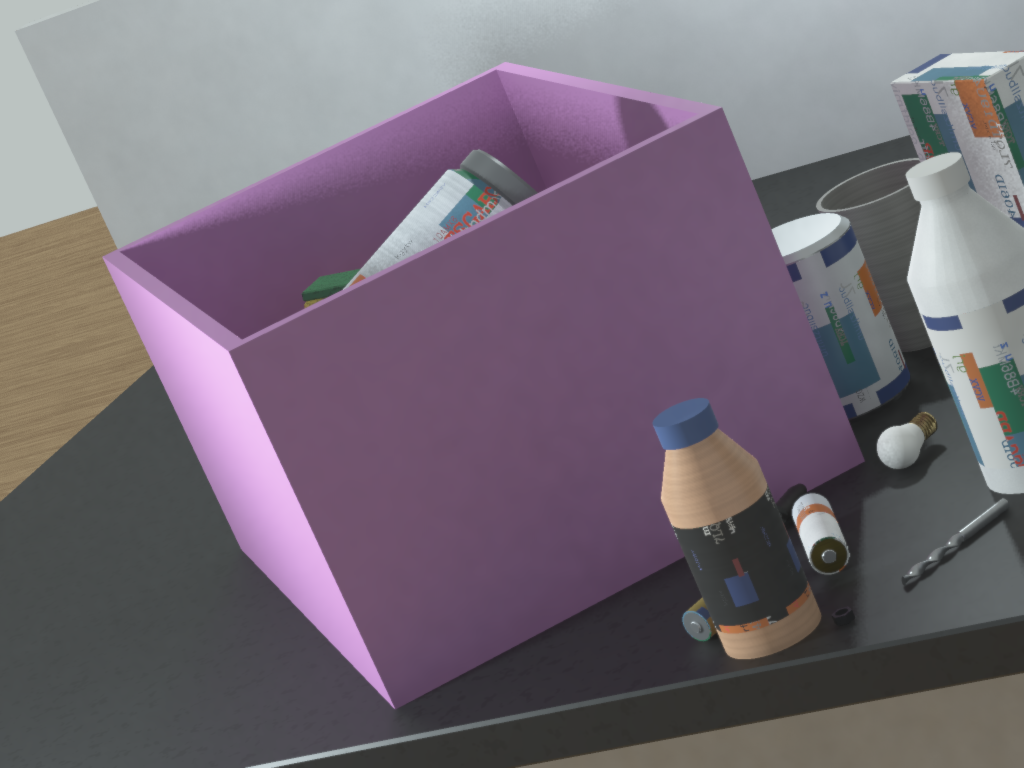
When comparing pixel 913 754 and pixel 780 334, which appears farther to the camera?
pixel 913 754

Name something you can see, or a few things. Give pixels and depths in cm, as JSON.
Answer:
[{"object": "battery", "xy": [820, 534], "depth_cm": 151.6}, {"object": "bottle", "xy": [732, 535], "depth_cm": 143.6}]

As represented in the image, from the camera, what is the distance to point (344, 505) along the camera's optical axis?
1.56 m

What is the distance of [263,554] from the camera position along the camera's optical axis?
6.060ft

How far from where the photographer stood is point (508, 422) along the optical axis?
1.58 meters

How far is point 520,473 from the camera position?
5.210 feet

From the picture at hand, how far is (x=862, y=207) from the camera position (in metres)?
1.75

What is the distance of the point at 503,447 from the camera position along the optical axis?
1582mm

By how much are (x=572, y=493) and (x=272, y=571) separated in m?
0.31

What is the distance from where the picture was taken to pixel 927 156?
1.66 m

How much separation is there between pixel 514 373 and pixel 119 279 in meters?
0.39

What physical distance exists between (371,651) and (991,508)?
1.119 feet

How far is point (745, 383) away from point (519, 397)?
13.1 centimetres

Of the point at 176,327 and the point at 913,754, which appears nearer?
the point at 176,327

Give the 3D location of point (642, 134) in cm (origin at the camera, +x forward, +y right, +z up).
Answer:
(171.1, 7.6, 14.6)

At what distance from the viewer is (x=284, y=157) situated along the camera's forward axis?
8.090ft

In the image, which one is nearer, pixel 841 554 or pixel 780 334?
pixel 841 554

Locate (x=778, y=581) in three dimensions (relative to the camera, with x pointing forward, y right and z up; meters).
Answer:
(1.447, 0.132, -0.098)
